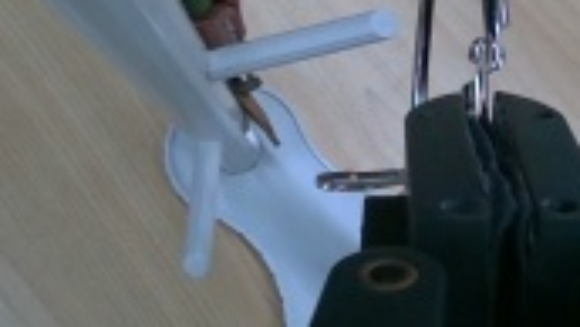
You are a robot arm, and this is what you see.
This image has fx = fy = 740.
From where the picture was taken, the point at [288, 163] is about 314 millimeters away.
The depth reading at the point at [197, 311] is 319 millimeters.
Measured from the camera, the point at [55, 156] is 334 millimeters away.
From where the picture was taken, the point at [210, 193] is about 226 millimeters away.
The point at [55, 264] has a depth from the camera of 327 millimeters.
